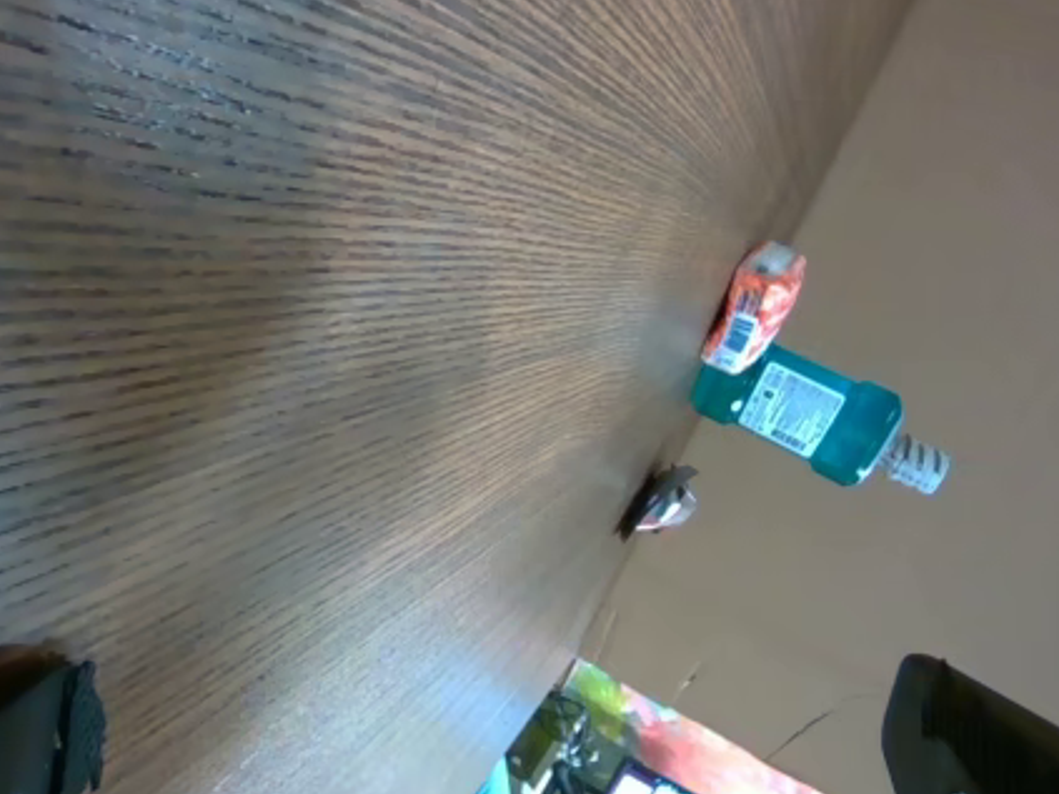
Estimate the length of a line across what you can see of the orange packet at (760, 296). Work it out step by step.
Actual size ≈ 7.9 cm
Edge pixels: (728, 370), (782, 247)
Apparent size = √((782 − 728)² + (370 − 247)²) = 134 px
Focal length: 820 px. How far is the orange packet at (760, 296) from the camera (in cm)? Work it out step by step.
Depth = focal length × actual size ÷ apparent size = 820 × 7.9 ÷ 134 = 48.3 cm
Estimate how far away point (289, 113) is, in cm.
8.6
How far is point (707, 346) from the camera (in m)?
0.499
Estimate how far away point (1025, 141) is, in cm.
64.8
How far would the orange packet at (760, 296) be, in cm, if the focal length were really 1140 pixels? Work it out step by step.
Depth = focal length × actual size ÷ apparent size = 1140 × 7.9 ÷ 134 = 67.2 cm
